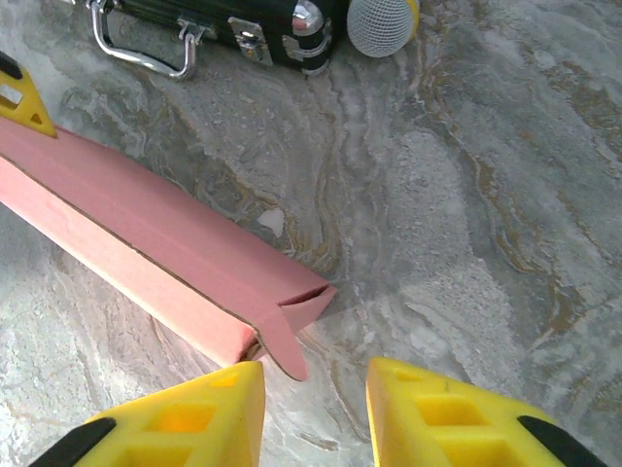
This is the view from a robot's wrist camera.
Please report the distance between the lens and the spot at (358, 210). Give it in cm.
27.0
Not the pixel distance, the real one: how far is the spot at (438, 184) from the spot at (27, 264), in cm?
31.8
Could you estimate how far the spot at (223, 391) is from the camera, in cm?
7.5
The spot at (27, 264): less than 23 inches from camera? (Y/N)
Y
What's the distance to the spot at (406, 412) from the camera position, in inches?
2.6
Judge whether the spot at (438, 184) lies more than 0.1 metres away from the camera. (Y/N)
Y
